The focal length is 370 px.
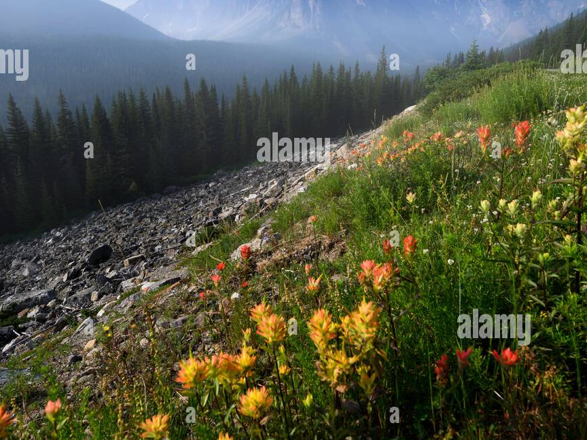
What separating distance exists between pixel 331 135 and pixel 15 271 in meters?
55.1

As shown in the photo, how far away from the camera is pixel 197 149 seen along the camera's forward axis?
6149 cm

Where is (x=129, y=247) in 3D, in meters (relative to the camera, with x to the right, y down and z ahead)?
(-8.66, 1.35, 19.93)

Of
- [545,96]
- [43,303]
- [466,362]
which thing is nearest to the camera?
[466,362]

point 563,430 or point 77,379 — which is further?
point 77,379

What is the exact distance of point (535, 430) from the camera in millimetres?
1772

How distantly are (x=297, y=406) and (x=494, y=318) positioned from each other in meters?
1.17

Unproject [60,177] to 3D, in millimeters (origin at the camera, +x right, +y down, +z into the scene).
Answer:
(-32625, -6159, 51749)

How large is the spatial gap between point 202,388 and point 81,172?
5954 centimetres

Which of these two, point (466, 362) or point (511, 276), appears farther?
point (511, 276)

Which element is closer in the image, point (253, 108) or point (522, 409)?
point (522, 409)

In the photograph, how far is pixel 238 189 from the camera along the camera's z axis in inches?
1193

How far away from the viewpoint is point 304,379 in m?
2.18

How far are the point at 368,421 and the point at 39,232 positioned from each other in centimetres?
5061

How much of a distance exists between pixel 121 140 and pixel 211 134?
50.3 ft

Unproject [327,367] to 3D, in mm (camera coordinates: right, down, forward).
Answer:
(143, 603, 1619)

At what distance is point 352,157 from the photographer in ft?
26.7

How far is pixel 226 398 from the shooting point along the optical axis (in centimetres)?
202

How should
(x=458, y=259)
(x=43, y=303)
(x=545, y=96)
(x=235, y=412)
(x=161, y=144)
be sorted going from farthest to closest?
(x=161, y=144)
(x=43, y=303)
(x=545, y=96)
(x=458, y=259)
(x=235, y=412)

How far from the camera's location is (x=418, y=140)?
713 centimetres

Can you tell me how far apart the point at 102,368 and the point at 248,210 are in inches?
302

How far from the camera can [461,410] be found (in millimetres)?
1882

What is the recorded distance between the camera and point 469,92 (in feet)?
47.7
